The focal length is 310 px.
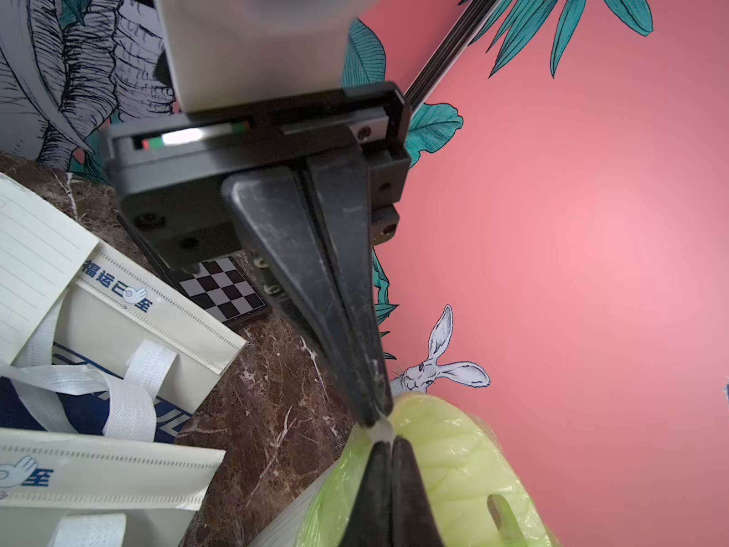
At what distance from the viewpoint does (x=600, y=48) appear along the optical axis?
20.78 inches

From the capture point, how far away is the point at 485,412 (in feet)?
1.79

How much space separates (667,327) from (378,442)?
532 mm

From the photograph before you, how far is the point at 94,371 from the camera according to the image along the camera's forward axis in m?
0.22

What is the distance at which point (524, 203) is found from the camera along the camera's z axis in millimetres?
569

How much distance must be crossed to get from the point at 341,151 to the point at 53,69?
0.71m

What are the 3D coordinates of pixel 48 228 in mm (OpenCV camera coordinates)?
(-224, -29, 235)

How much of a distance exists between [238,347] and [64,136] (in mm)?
624

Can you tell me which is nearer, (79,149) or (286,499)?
(286,499)

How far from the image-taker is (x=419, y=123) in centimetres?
77.5

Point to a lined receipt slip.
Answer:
(5, 265)

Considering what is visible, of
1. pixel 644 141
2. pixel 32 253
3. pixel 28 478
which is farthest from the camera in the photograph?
pixel 644 141

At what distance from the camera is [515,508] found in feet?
1.14

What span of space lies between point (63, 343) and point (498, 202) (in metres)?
0.64

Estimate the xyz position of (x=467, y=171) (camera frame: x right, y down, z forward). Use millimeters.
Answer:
(228, -209, 663)

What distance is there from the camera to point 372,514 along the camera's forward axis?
6.4cm

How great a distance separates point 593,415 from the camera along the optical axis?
43.9 centimetres

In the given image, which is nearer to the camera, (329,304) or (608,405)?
(329,304)
